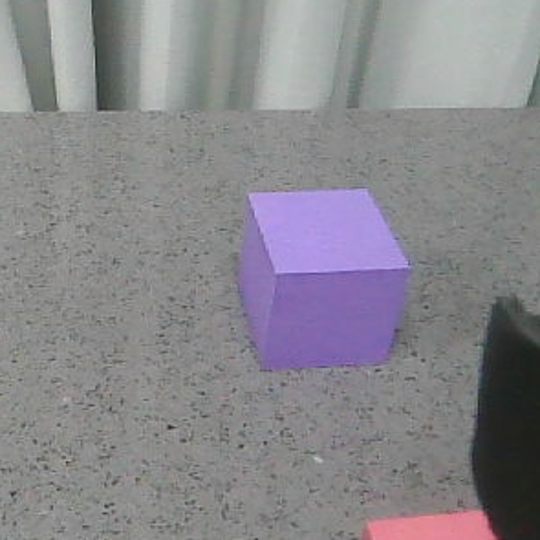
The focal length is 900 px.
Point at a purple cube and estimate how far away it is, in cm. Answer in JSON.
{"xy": [321, 264], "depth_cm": 39.3}
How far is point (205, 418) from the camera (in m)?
0.396
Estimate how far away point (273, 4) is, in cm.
60.4
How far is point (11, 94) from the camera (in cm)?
61.3
